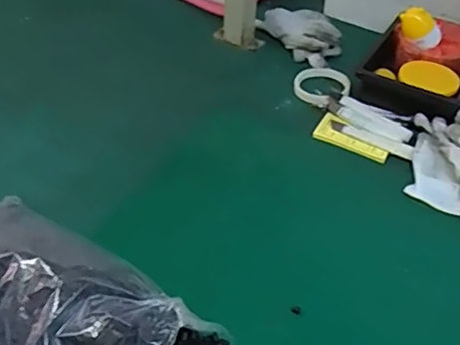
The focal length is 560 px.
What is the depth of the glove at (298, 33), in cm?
98.8
